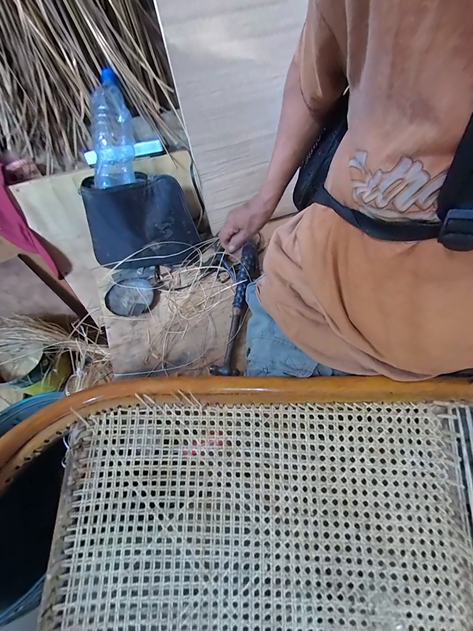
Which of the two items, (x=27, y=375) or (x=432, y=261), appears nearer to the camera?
(x=432, y=261)

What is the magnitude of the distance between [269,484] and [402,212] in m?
0.35

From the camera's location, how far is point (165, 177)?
501 mm

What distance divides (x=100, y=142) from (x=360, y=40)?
478 mm

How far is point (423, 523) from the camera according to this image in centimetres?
31.1

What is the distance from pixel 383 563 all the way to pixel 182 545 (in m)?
0.26

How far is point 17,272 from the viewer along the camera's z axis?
0.69m

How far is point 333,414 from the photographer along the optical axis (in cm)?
34.5

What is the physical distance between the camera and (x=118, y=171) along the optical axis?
515 mm

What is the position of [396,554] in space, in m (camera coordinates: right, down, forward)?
(0.202, 0.302, 0.306)

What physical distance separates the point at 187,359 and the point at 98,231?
329mm

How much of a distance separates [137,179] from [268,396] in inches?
21.31

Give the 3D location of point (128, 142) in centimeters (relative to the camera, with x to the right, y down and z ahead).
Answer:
(-23.1, -37.1, 51.9)

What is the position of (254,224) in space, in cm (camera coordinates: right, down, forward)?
(3.3, -17.0, 45.5)

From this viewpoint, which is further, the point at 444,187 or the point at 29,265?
the point at 29,265

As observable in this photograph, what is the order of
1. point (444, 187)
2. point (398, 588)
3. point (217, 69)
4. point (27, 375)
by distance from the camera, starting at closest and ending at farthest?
point (444, 187)
point (398, 588)
point (217, 69)
point (27, 375)

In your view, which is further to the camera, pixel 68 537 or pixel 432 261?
pixel 68 537

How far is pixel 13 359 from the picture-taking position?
685mm

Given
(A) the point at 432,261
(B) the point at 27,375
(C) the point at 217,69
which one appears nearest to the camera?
(A) the point at 432,261

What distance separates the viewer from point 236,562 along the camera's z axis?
0.31m

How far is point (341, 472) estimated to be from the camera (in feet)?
1.08

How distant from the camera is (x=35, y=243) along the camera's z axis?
56.9 centimetres

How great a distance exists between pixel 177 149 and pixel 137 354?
0.49 metres
